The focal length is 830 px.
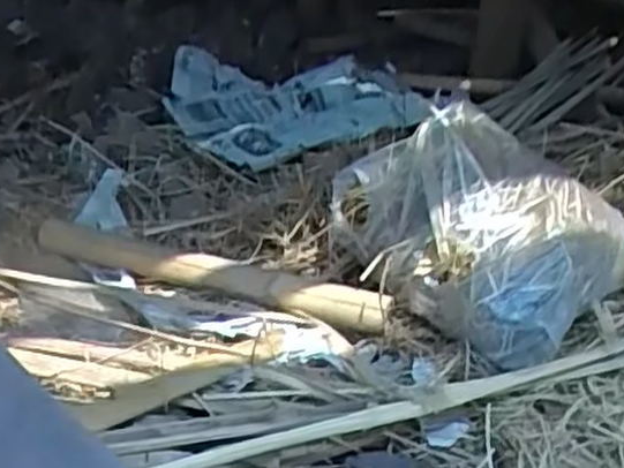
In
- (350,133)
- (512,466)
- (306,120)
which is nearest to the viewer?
(512,466)

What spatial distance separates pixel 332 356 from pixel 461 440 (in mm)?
166

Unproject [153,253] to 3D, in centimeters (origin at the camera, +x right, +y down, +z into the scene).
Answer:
(-19.7, 2.4, 103.3)

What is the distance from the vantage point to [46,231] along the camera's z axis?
108.1cm

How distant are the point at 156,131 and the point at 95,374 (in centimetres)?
61.0

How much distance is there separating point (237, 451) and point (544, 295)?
359 mm

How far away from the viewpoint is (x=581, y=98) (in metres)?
1.524

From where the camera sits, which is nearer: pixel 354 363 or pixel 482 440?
pixel 482 440

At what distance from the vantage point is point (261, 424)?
0.746 meters

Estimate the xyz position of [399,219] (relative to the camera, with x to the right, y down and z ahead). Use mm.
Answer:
(98, -16, 931)

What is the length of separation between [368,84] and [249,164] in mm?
294

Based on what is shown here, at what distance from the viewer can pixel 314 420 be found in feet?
2.461

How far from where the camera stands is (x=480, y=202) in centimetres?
88.3

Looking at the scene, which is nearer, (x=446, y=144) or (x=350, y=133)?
(x=446, y=144)

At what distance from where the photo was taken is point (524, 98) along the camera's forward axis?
1.491 metres

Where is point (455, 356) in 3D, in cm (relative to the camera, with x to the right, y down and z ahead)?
(15.0, 12.9, 87.6)

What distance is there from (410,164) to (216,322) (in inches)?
10.96

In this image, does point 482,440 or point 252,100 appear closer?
point 482,440

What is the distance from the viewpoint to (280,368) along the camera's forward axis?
2.817 feet

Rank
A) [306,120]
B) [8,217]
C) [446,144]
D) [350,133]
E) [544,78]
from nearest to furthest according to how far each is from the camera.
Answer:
[446,144], [8,217], [350,133], [306,120], [544,78]

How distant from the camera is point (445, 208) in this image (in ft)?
2.880

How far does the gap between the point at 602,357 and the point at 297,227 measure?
374mm

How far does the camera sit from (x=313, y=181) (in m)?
1.076
